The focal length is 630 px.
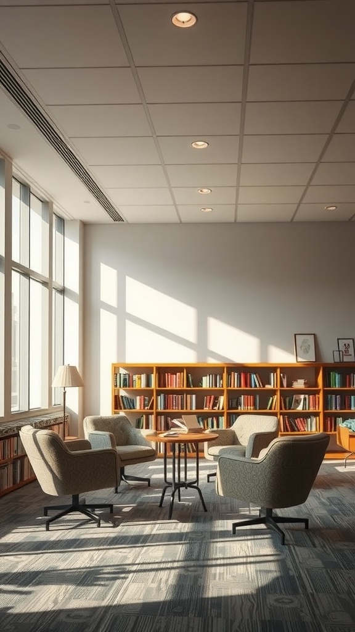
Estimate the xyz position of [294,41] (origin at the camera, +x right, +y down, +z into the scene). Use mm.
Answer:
(874, -2054, 4684)

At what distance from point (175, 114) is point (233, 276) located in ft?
15.8

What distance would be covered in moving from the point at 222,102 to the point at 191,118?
0.46 meters

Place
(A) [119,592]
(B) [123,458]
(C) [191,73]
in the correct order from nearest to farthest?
1. (A) [119,592]
2. (C) [191,73]
3. (B) [123,458]

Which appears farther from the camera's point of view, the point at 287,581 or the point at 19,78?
the point at 19,78

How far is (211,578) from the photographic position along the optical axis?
434 cm

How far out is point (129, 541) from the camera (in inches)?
208

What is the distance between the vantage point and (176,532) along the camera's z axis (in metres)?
5.56

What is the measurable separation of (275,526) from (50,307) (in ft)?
17.3

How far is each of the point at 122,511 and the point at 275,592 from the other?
2649mm

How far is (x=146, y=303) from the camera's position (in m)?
10.7

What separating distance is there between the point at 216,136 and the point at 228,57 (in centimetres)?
171

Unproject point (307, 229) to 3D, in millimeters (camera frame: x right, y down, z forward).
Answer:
(2208, -1466, 10602)

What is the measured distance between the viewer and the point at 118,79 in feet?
17.5

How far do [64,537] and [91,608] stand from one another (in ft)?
5.49

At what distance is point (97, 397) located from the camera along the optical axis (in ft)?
34.8

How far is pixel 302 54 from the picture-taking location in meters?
4.89

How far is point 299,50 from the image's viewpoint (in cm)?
484

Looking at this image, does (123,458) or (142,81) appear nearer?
(142,81)

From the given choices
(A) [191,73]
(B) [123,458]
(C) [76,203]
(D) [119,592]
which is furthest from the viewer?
(C) [76,203]

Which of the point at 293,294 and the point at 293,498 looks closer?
the point at 293,498

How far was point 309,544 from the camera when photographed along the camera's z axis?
515 centimetres

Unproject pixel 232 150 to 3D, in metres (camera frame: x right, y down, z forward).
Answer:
(0.63, -1.87, 7.09)
